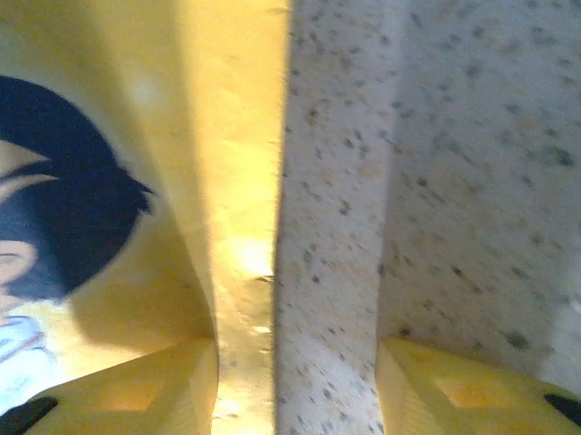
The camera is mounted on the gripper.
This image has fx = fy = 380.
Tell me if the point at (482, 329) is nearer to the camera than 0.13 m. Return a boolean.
true

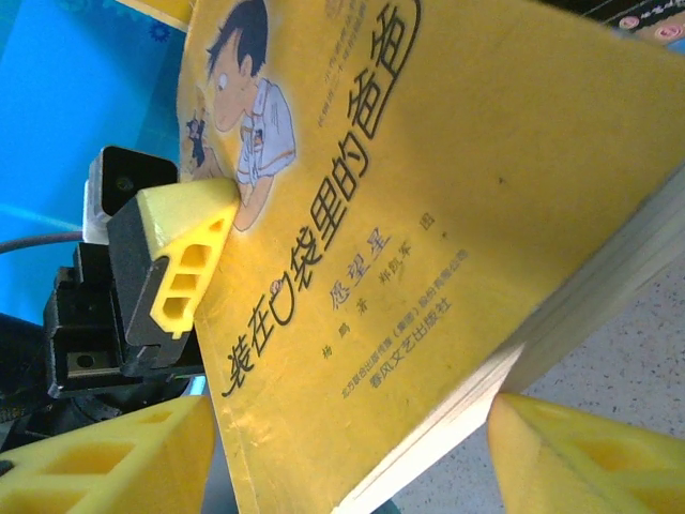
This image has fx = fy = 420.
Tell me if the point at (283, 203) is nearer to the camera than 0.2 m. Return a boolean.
true

